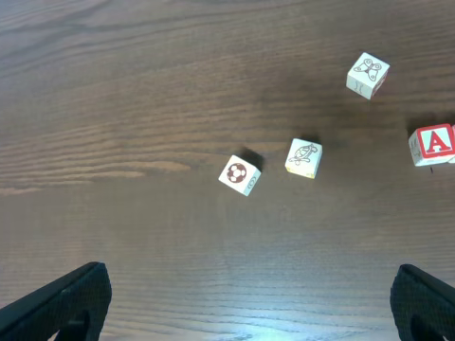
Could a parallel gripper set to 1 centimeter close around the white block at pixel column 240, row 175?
nope
